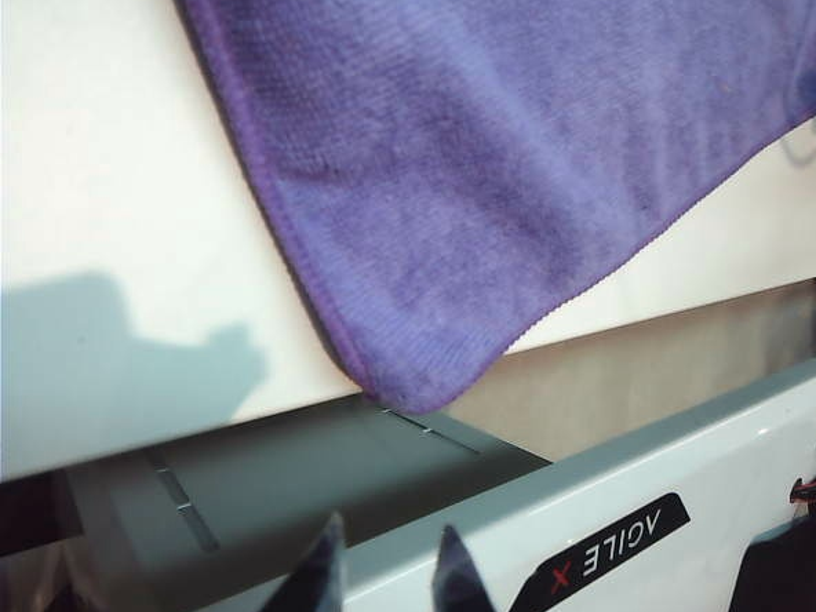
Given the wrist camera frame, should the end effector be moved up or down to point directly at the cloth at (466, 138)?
up
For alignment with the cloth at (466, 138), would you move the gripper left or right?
right
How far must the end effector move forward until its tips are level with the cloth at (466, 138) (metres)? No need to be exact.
0.10m
